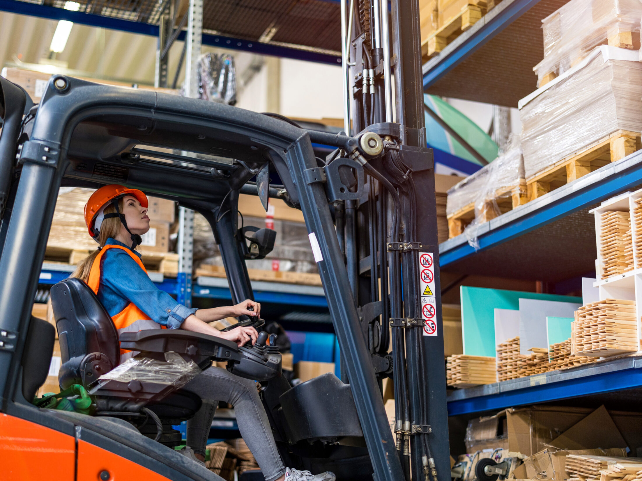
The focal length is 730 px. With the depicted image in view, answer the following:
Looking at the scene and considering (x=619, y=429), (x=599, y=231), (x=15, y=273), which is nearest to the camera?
(x=15, y=273)

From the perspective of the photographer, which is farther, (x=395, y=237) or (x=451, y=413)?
(x=451, y=413)

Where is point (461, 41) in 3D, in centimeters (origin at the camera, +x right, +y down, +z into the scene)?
(107, -152, 561)

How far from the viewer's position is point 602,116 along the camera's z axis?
4.18 metres

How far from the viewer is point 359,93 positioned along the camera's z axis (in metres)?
3.98

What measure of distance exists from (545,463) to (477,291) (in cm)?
137

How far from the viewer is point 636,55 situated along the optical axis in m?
4.21

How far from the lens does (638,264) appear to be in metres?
3.80

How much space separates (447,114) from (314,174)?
5196mm

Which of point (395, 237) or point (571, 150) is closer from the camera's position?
point (395, 237)

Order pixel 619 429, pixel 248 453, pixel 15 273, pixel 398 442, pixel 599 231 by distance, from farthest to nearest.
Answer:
pixel 248 453, pixel 619 429, pixel 599 231, pixel 398 442, pixel 15 273

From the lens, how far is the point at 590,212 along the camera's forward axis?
4.21m

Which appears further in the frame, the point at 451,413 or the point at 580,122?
the point at 451,413

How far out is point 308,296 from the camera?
7284 millimetres

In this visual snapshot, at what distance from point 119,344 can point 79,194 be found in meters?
3.77

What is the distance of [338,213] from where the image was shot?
12.8 ft

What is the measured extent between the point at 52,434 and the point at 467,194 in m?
3.86

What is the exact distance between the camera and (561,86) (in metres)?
4.56

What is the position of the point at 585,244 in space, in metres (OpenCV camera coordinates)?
(1.93, 0.03, 5.41)

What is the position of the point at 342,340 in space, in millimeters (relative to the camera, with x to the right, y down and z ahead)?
(87, 399, 2927)

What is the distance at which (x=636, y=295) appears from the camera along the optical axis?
378 cm

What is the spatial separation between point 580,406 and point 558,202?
157cm

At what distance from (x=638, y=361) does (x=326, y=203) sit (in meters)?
1.82
